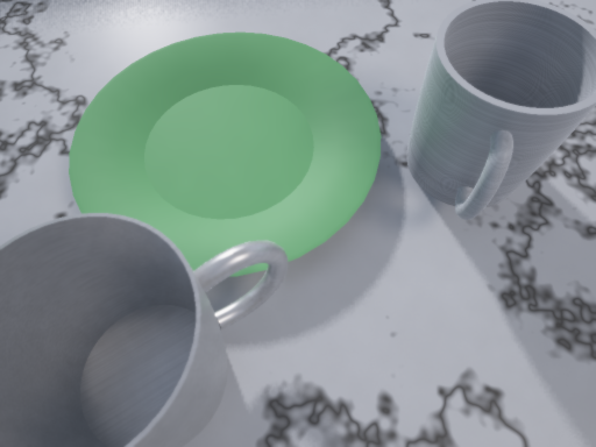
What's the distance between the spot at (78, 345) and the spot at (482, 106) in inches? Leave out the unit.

9.4

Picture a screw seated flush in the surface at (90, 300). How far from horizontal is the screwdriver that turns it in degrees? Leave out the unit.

5

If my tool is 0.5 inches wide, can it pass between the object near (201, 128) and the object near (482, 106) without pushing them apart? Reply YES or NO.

YES

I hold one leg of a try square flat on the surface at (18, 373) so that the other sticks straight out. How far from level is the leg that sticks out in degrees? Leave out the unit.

3

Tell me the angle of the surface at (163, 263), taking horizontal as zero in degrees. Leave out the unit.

88

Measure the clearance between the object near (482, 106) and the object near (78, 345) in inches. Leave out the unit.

4.0

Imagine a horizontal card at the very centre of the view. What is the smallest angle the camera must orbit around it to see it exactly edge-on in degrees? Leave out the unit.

61

